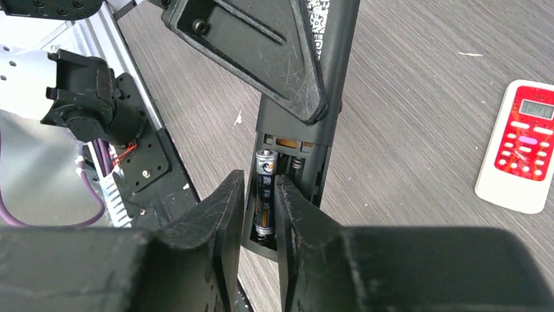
**Question:** how far is the white remote seen at <524, 147> off the gripper centerline, left or right?
**Answer:** Right by 10.1 in

**Question:** how far ahead of the gripper tips is the white remote seen at <524, 147> along its axis
**Answer:** 4.1 in

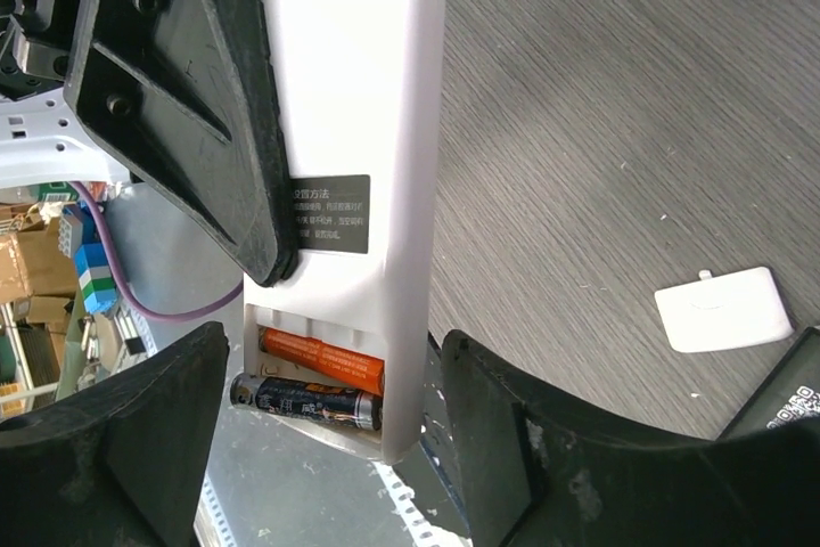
**Question:** how far is the dark battery seen at <347, 407> off the gripper centerline, left or right?
**Answer:** Right by 0.2 in

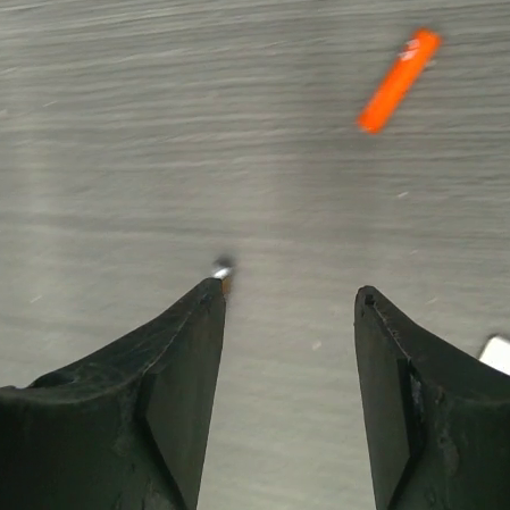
**Question:** how far is the orange battery seen at <416, 55> off the gripper centerline, left or right?
**Answer:** Right by 1.9 in

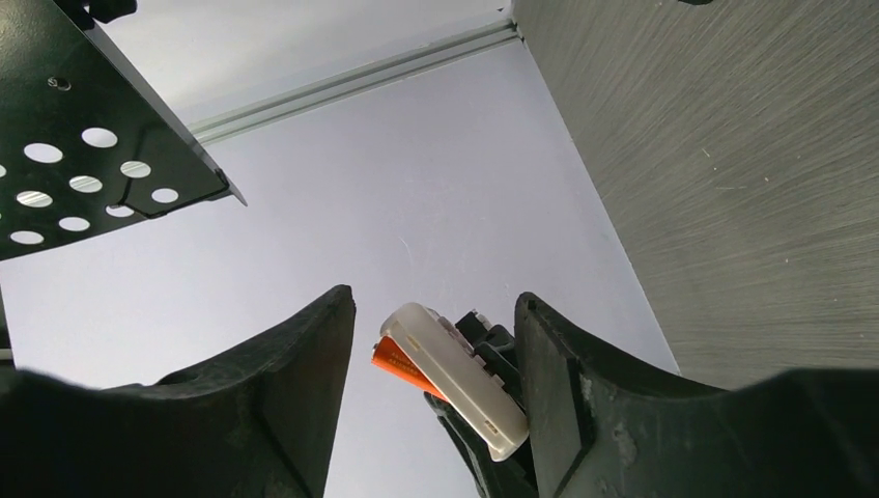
**Question:** how far is the orange battery seen at <392, 360> off the gripper centerline, left or right?
**Answer:** Left by 0.5 in

